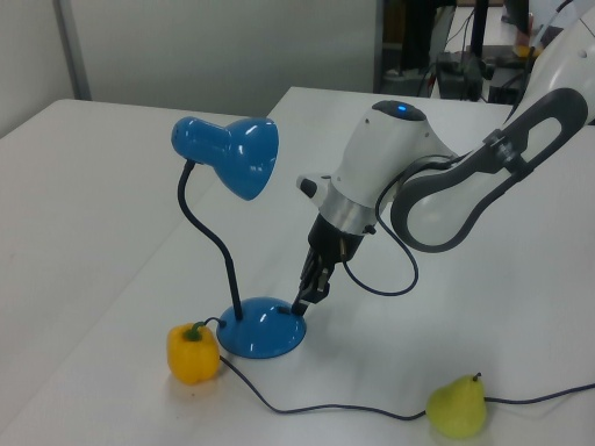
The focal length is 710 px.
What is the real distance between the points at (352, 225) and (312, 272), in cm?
11.1
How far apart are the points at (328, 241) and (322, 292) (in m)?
0.074
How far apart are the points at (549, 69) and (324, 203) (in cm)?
33.0
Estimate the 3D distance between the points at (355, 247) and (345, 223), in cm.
5.4
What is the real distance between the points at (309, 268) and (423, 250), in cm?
20.4
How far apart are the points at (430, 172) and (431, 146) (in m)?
0.058
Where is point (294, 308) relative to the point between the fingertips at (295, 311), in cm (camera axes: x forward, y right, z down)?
-1.5, -0.2, -0.6
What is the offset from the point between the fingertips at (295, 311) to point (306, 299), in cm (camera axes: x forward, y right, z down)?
-5.3, 1.5, -2.2
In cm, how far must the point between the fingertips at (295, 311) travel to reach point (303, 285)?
6.5
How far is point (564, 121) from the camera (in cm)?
80.5
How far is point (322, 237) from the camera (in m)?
1.001
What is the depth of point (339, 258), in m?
1.010
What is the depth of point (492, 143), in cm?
82.5
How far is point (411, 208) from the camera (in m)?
0.859
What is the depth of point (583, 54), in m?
0.804
